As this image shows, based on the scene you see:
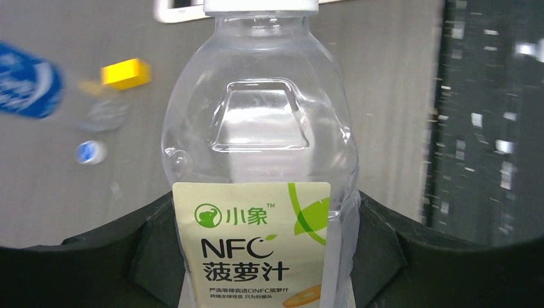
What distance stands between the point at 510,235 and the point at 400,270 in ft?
0.835

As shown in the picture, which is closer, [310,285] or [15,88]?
[310,285]

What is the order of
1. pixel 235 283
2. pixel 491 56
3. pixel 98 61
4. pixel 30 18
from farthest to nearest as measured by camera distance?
1. pixel 30 18
2. pixel 98 61
3. pixel 491 56
4. pixel 235 283

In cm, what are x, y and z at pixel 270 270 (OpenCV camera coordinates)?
(-0.1, 4.3, 10.3)

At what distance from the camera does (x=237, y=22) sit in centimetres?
9.0

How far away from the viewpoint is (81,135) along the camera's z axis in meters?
0.401

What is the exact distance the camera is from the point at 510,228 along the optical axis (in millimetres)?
251

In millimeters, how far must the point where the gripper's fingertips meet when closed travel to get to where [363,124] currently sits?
187

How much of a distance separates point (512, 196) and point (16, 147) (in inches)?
25.70

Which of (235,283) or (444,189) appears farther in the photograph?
(444,189)

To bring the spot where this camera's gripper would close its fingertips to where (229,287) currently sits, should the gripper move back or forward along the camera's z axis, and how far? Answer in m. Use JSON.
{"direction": "back", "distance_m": 0.041}

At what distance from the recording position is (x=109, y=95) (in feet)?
1.171

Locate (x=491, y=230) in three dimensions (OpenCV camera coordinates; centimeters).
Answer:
(20.4, 7.1, 25.5)

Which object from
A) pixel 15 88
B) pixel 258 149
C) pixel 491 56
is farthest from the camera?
pixel 491 56

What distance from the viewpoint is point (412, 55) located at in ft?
0.954

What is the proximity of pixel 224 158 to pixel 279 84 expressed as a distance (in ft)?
0.095

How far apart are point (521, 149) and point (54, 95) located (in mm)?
459

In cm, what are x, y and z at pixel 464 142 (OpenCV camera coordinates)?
(18.9, -1.2, 26.9)

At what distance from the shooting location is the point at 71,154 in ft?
1.320

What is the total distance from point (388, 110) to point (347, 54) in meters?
0.077

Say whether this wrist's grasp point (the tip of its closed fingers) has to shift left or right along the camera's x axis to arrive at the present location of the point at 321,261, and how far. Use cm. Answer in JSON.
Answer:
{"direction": "right", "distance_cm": 2.2}

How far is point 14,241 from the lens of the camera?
41.5cm

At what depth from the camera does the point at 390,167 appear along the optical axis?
286 millimetres

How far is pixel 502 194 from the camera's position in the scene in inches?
10.07

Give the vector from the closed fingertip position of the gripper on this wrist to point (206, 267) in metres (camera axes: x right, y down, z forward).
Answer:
(-0.022, 0.024, -0.046)

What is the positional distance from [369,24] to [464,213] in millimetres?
220
